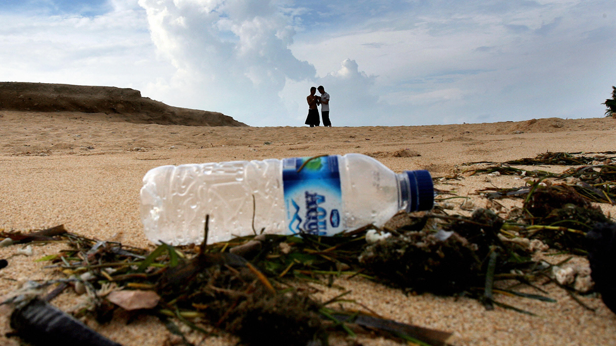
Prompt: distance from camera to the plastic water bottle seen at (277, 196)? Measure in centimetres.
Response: 39.3cm

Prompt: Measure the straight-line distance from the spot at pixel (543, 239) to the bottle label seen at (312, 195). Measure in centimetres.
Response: 18.0cm

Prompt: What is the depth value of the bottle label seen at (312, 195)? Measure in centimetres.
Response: 35.1cm

